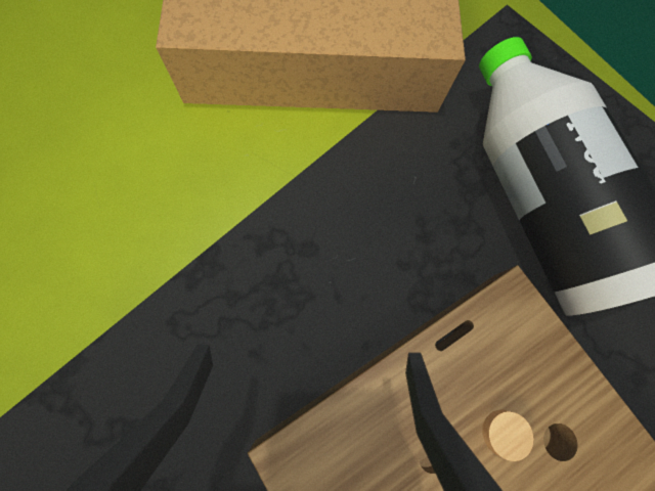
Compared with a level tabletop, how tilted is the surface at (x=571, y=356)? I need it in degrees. around 0°
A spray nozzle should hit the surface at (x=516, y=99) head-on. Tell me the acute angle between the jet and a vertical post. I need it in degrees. around 56°
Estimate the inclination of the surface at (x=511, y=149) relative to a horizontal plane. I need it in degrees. around 73°
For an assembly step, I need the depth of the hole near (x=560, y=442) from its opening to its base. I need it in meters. around 0.024 m
